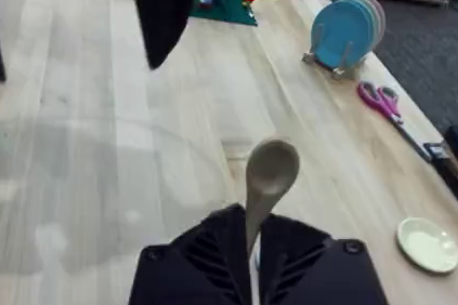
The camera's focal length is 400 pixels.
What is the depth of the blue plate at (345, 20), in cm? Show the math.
Physical size ≈ 11.6 cm
Edges: (310, 36), (373, 31)
Apparent size = √((373 − 310)² + (36 − 31)²) = 63 px
Depth = focal length × physical size / apparent size = 400 × 11.6 / 63 = 73.7 cm
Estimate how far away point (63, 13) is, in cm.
67.3
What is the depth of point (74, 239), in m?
0.392
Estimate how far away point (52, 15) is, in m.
0.661
